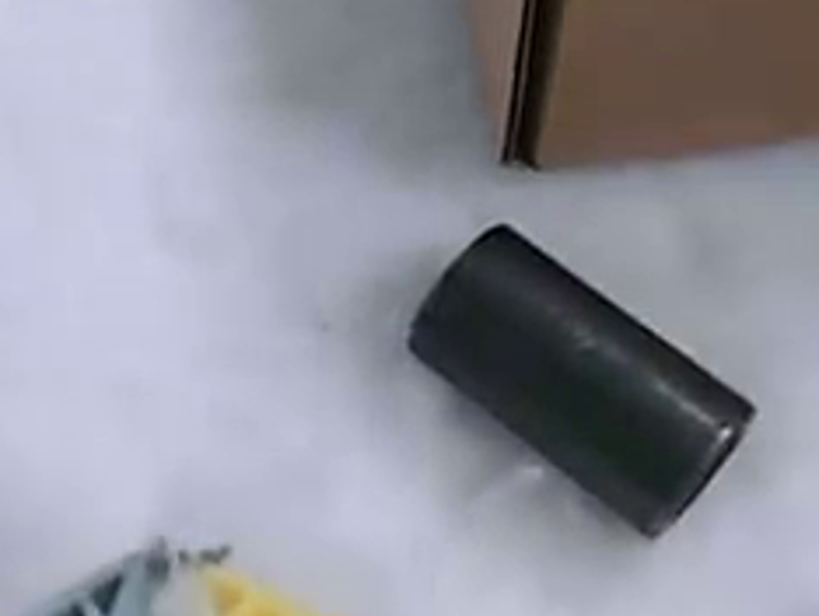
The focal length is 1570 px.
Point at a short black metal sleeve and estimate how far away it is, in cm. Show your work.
Position in the image: (523, 337)
Endpoints: (441, 277), (710, 478)
Apparent span = √((710 - 441)² + (478 - 277)²) = 336 px
True span ≈ 3.6 cm
Distance from the camera = focal length · true span / apparent span = 1570 · 3.6 / 336 = 16.8 cm
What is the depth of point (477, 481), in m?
0.183
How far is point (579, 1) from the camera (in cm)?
16.8
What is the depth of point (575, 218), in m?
0.198
